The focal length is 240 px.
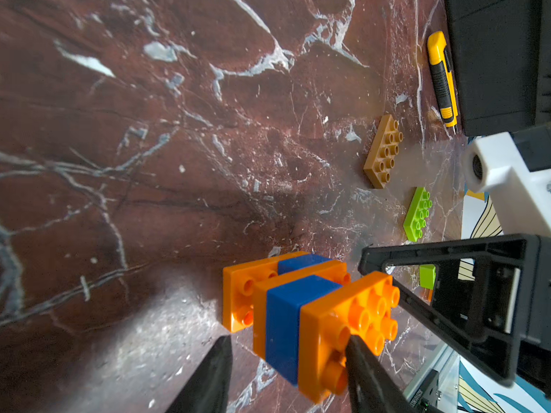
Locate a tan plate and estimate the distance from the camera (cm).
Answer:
(384, 151), 22.7 cm

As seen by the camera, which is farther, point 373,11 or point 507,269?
point 373,11

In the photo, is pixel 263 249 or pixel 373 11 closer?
pixel 263 249

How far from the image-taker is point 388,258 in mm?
151

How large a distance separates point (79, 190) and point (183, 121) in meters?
0.050

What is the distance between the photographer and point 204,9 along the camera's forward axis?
0.121m

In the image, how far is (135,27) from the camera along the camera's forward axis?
4.05 inches

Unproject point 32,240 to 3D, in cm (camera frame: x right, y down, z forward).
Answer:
(-8.3, 1.1, 8.7)

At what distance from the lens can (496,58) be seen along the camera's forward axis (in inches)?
14.03

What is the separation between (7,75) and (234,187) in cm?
8.9

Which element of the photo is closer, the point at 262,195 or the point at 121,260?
the point at 121,260

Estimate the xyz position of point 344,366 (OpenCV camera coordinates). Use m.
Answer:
(0.026, 0.055, 0.088)

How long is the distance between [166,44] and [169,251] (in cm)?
8.8

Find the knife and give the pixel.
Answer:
(442, 77)

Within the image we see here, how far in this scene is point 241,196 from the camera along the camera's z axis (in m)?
0.140

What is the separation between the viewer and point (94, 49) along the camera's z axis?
3.73 inches

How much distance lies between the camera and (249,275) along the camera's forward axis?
134 millimetres

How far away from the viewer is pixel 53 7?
0.087 meters

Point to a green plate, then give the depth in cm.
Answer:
(418,213), 30.0 cm

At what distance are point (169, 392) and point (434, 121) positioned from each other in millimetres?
426

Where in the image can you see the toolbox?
(504, 59)
